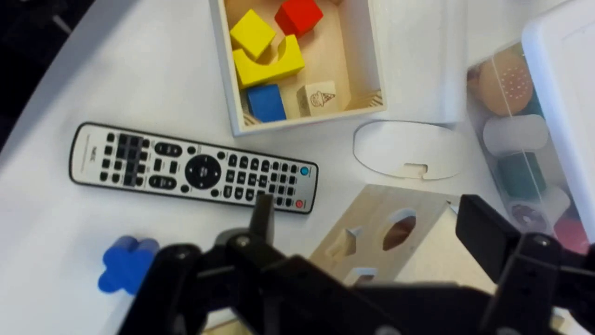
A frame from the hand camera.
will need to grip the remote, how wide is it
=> 49 millimeters
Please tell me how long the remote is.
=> 205 millimeters
